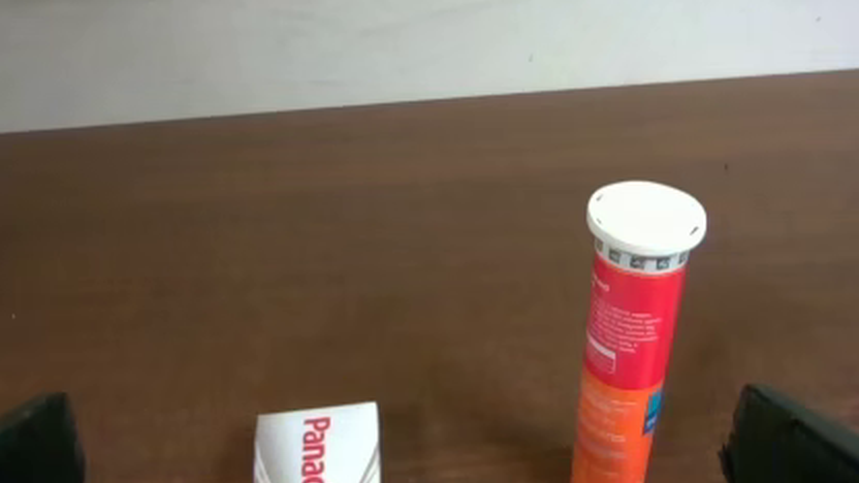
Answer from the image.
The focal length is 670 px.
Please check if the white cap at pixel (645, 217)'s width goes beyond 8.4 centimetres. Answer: no
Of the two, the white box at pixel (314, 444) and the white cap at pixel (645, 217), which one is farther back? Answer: the white box
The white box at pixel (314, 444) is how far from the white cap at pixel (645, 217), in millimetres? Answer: approx. 154 millimetres
